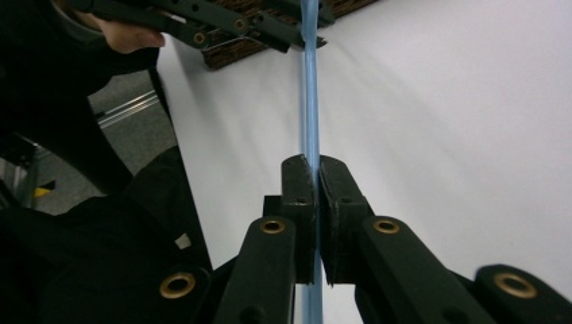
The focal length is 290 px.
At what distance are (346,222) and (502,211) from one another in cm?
18.8

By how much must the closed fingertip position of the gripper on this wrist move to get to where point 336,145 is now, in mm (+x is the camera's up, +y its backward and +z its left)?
(21, -144, -36)

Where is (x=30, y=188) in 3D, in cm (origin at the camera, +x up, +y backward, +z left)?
(-11.3, -123.3, 108.2)

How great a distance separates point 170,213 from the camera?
36.3 cm

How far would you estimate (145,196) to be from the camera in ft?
1.253

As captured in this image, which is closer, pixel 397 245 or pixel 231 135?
pixel 397 245

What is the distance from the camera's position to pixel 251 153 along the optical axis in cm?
26.9

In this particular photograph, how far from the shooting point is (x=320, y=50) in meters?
0.322

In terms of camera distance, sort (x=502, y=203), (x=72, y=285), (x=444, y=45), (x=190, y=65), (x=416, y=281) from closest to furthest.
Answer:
(x=416, y=281)
(x=502, y=203)
(x=72, y=285)
(x=444, y=45)
(x=190, y=65)

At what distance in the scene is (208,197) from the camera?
254 millimetres

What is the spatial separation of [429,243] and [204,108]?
0.243 metres

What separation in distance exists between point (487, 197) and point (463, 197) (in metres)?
0.016

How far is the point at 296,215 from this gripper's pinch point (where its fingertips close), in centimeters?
3.8

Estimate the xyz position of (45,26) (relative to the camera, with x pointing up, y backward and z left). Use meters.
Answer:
(0.105, -0.226, 0.186)

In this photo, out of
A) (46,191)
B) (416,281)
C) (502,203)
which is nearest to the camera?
(416,281)

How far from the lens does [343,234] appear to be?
0.074 metres

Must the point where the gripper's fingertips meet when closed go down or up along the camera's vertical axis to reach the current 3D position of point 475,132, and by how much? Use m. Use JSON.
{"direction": "up", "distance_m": 0.030}

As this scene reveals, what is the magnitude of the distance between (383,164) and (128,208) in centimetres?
28.1

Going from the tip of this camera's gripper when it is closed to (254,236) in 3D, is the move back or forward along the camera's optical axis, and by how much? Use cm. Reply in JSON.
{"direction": "back", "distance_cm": 4.6}

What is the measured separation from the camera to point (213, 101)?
313 mm

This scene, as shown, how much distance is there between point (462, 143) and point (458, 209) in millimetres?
58

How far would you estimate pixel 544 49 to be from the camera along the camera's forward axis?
0.869 feet

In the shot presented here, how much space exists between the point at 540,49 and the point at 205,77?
331 millimetres

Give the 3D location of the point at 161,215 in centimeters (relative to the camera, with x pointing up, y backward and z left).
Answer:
(-6.7, -36.4, 15.5)

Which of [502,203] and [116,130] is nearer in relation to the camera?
[502,203]

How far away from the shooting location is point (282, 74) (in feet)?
1.028

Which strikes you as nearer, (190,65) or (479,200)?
(479,200)
